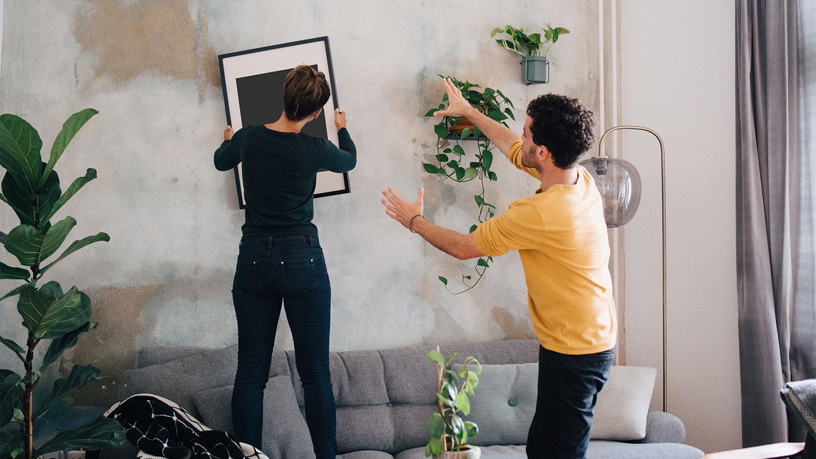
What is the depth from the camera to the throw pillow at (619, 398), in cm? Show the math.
Edge pixels: (630, 365), (616, 440)
Actual size across the view ≈ 34.0 cm
Size in pixels = √((630 - 616)² + (440 - 365)²) = 76 px
Focal length ≈ 640 px
Depth = focal length · actual size / size in pixels = 640 · 34.0 / 76 = 286.3 cm
